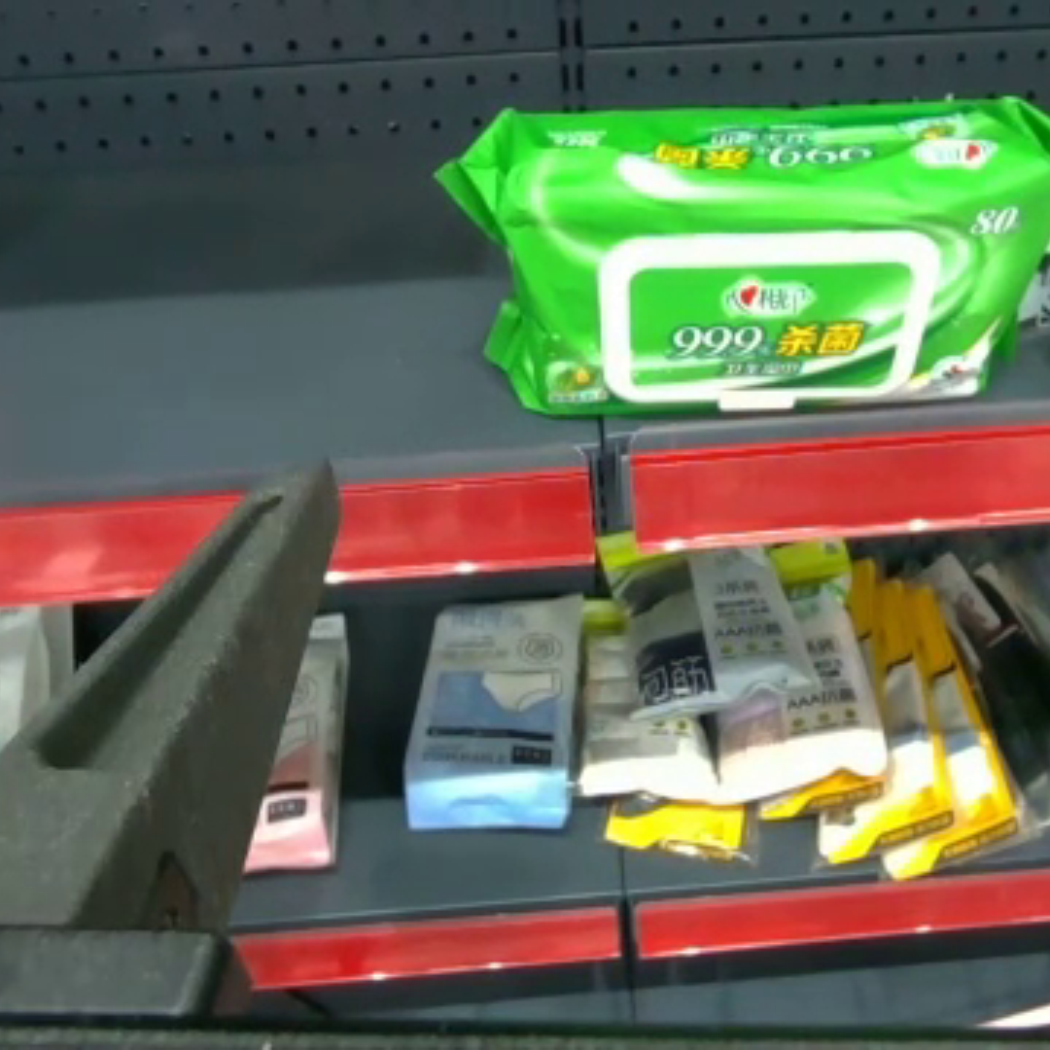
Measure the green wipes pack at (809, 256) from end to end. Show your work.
Actual size ≈ 15.4 cm
Edge pixels: (511, 263), (1041, 251)
Apparent size = √((1041 − 511)² + (263 − 251)²) = 530 px
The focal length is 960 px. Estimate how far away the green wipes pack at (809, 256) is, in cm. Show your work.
Depth = focal length × actual size ÷ apparent size = 960 × 15.4 ÷ 530 = 27.9 cm
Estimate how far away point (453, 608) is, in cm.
76.1
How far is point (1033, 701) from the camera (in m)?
0.697
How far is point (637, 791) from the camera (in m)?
0.680
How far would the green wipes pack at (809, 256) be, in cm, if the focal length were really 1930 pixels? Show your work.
Depth = focal length × actual size ÷ apparent size = 1930 × 15.4 ÷ 530 = 56.1 cm
